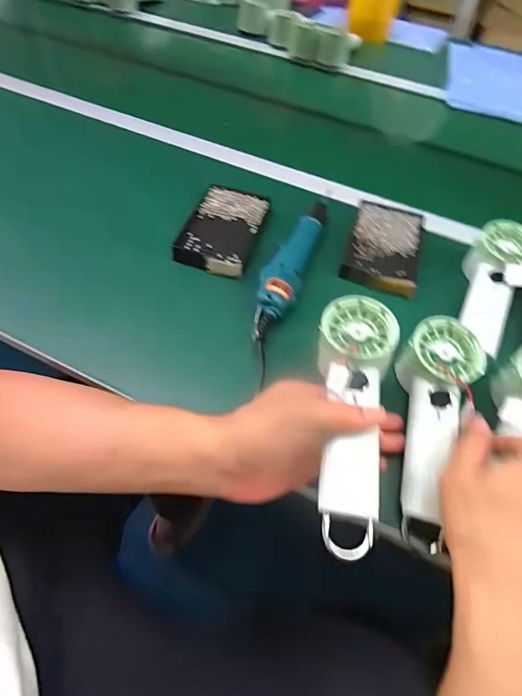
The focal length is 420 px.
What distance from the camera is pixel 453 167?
897 millimetres

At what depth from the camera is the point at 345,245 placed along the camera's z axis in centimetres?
54.0

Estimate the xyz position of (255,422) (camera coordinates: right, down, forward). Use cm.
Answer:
(-0.4, 5.2, 30.9)

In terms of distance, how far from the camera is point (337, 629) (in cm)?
49.7

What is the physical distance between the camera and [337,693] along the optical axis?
0.46 m

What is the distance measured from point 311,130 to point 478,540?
2.701ft

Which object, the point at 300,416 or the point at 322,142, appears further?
the point at 322,142

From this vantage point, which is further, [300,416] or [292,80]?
[292,80]

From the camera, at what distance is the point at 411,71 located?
3.684ft

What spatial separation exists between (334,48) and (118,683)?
1154 mm

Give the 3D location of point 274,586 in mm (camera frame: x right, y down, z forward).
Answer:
(16, 281, 528)

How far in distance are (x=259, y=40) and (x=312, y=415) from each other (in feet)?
3.37

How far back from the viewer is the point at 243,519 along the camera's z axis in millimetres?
567

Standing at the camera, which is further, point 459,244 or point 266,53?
point 266,53

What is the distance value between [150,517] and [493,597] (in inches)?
16.62

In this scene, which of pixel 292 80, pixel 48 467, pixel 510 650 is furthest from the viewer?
pixel 292 80

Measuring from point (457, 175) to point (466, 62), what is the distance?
452 mm

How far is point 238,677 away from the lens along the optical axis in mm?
479

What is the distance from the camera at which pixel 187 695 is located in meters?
0.47

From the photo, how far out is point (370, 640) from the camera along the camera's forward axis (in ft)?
1.59

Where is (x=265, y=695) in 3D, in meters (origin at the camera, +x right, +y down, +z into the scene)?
(0.004, 0.355, 0.468)

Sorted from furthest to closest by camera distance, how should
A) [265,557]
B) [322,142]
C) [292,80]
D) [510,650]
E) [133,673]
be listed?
[292,80] → [322,142] → [265,557] → [133,673] → [510,650]

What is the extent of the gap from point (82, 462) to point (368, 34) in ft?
4.36
